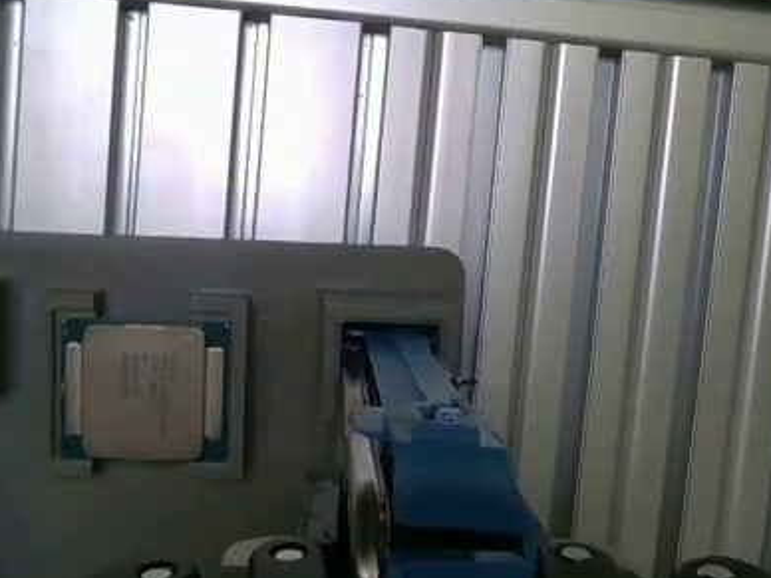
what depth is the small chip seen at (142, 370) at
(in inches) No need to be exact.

9in

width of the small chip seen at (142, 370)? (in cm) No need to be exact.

4cm

